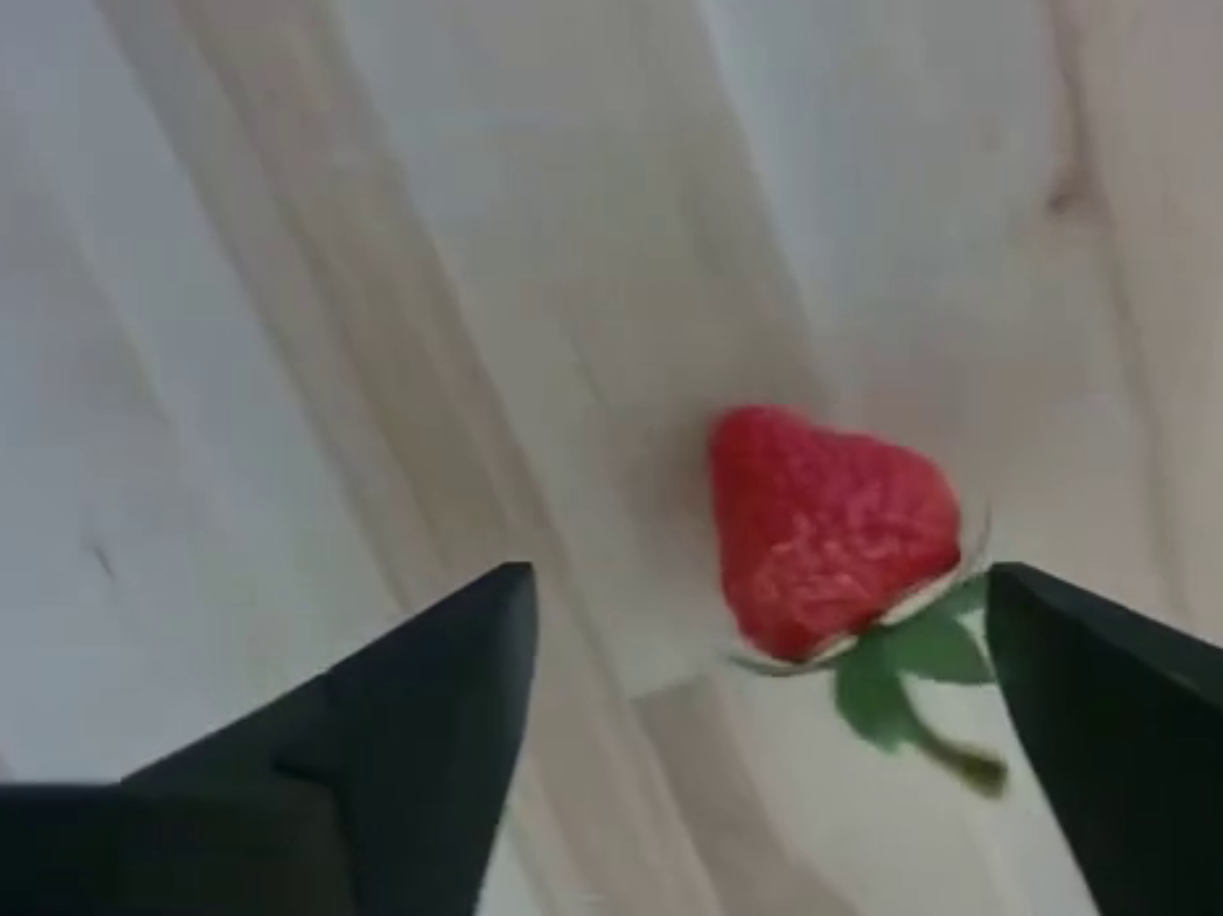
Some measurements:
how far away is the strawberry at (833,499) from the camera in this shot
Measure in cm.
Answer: Approx. 10.8 centimetres
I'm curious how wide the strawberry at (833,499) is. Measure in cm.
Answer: Approx. 3.2 centimetres
